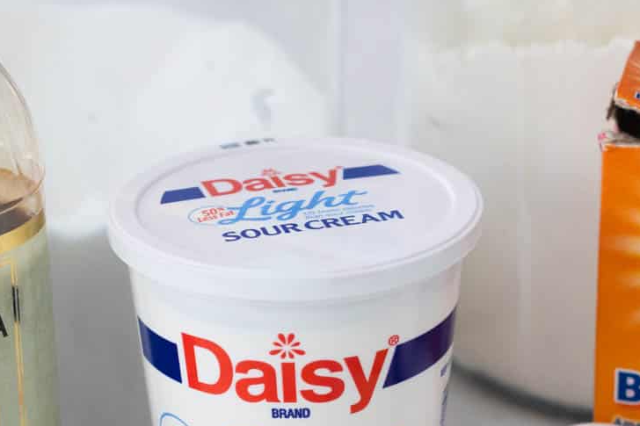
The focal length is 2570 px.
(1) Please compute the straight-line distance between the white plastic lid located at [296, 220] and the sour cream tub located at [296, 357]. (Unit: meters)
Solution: 0.041 meters
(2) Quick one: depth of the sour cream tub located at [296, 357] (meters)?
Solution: 0.652 meters
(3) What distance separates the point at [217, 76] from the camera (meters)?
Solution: 0.753 meters
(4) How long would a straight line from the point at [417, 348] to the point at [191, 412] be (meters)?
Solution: 0.061 meters
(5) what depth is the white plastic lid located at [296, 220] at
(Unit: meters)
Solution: 0.672 meters
